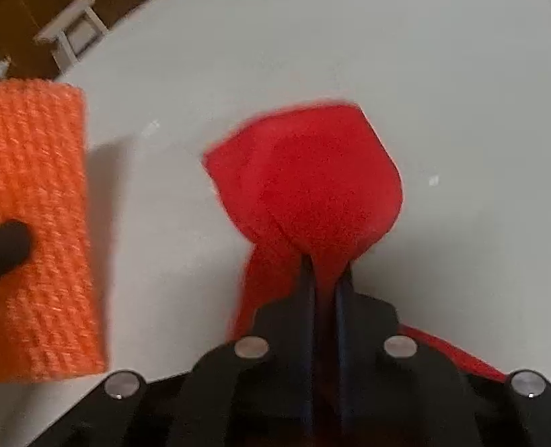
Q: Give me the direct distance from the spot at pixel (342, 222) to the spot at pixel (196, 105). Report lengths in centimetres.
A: 13.3
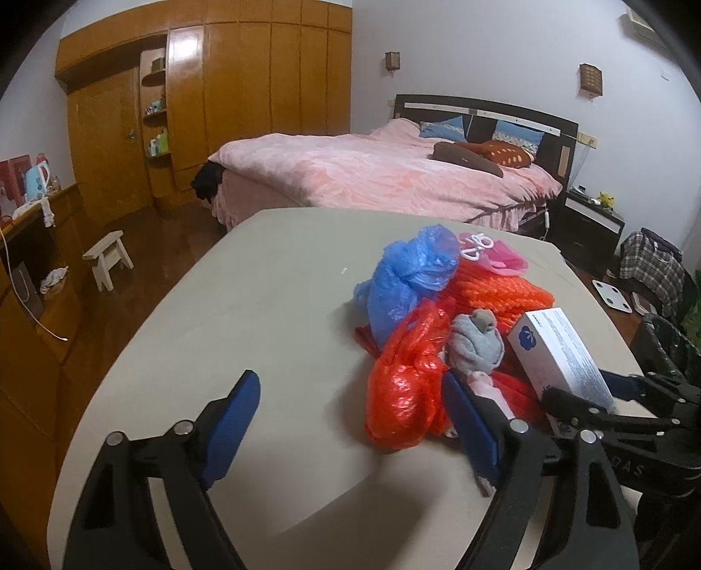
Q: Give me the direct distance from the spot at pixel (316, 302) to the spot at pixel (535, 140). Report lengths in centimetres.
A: 220.2
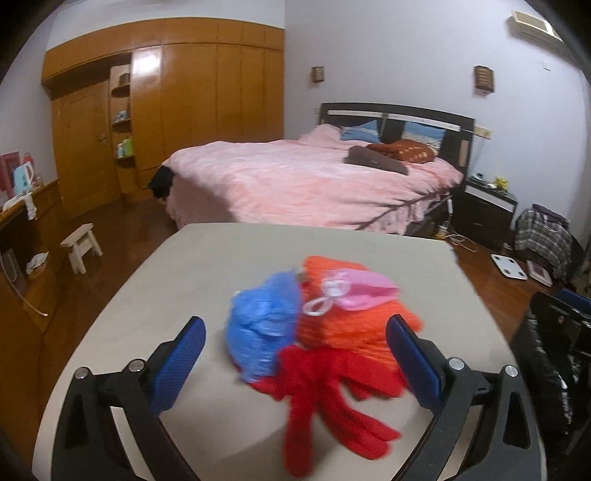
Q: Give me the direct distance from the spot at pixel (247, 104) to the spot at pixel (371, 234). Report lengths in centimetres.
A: 320.1
